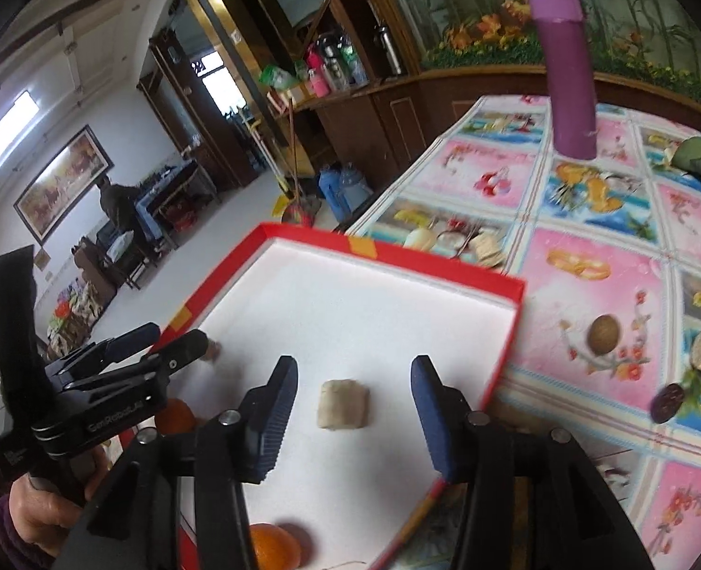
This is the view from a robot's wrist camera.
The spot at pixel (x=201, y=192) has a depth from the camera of 11.6 ft.
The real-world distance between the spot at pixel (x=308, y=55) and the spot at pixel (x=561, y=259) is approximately 6.5 ft.
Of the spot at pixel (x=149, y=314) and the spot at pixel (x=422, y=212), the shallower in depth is the spot at pixel (x=422, y=212).
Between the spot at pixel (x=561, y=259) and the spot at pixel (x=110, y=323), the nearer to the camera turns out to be the spot at pixel (x=561, y=259).
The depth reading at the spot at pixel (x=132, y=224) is 8.4 ft.
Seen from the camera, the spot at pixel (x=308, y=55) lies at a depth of 4.7 ft.
